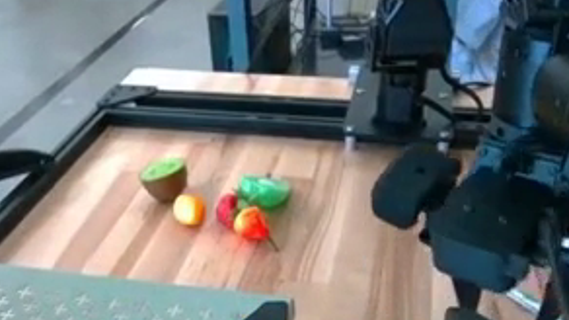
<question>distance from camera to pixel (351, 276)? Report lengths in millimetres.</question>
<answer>548 millimetres</answer>
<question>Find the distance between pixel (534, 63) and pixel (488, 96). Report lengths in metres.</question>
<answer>0.528 metres</answer>
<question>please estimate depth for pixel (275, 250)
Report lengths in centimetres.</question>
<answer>58.4 centimetres</answer>
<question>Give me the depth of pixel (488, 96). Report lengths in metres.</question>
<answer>0.823 metres</answer>
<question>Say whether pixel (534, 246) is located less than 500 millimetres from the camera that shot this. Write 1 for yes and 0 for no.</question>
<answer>1</answer>
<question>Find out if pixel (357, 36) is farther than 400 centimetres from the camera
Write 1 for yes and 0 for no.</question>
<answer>0</answer>
